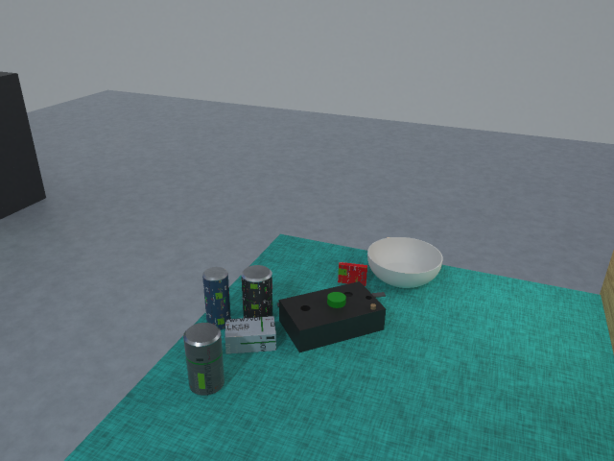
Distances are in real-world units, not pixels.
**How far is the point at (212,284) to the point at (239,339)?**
12.5 centimetres

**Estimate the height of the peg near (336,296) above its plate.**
1.5 centimetres

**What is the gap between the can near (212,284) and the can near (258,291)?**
2.7 centimetres

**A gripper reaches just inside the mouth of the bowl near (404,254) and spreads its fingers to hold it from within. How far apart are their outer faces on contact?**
18.1 centimetres

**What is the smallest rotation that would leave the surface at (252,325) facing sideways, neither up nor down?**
90 deg

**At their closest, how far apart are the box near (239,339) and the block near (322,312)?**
2.5 centimetres

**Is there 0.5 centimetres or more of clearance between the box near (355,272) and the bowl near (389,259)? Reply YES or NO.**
YES

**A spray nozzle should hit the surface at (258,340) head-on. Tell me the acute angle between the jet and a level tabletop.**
1 deg

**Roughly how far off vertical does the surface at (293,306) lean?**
90 deg

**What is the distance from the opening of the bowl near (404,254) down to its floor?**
6.0 centimetres

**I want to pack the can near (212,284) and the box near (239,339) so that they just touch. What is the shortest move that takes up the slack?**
1.8 centimetres

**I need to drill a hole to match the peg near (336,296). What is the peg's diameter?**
4.0 centimetres

